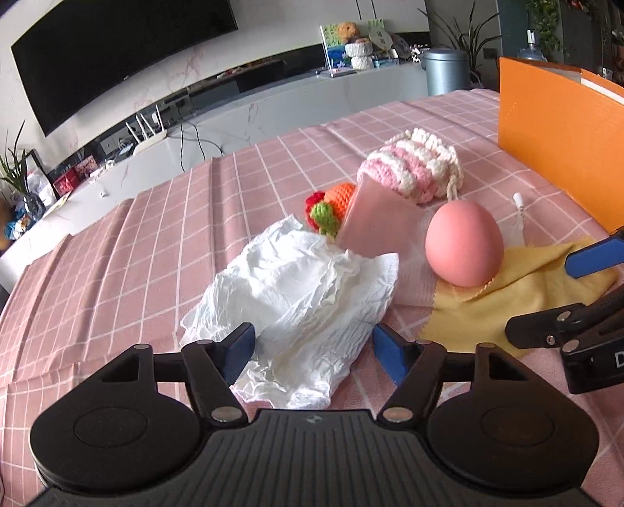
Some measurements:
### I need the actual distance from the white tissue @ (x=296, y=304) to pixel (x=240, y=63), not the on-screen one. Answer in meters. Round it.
1.57 meters

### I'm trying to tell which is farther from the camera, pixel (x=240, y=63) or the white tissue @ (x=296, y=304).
pixel (x=240, y=63)

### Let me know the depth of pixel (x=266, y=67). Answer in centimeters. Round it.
130 centimeters

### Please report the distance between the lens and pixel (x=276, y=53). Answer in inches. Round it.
50 inches

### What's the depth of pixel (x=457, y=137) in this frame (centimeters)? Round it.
32 centimeters

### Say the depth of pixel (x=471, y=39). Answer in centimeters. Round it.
119 centimeters

